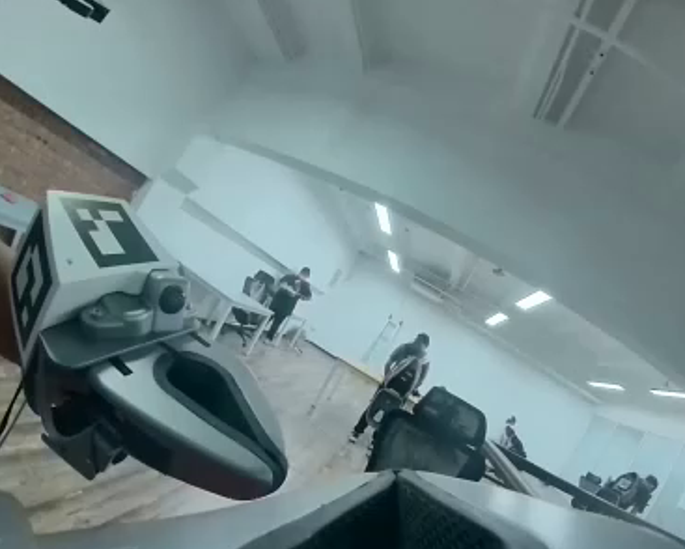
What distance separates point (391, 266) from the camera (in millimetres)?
6169

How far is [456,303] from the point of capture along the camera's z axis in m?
5.332

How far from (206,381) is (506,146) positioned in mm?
2554

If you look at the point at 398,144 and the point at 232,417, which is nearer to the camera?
the point at 232,417

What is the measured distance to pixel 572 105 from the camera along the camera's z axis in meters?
1.640

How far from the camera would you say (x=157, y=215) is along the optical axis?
9.773 ft

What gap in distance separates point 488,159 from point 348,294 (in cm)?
457.9

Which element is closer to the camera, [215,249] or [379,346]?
[215,249]

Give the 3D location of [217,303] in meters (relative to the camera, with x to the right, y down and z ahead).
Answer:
(-2.042, 0.418, 4.539)

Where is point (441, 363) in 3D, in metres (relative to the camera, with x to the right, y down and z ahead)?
(2.022, 1.803, 5.349)

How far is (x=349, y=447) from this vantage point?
287.8 cm

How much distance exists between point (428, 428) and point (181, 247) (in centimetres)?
349.4

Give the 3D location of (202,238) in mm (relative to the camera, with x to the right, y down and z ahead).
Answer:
(-1796, -502, 3617)

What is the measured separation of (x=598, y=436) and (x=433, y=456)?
21.192 ft

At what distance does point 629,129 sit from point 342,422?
443.6 centimetres

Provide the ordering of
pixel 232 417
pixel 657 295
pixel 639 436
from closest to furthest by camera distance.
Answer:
pixel 232 417
pixel 657 295
pixel 639 436

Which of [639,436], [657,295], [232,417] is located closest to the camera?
[232,417]

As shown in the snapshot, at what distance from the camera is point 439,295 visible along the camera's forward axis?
18.097 feet

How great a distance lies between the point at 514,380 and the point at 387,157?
510.7cm

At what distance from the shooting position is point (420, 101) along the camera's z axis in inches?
90.61

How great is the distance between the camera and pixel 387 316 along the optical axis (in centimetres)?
592.2

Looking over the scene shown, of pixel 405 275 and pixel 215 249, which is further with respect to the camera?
pixel 405 275

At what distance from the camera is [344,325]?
613.9 cm
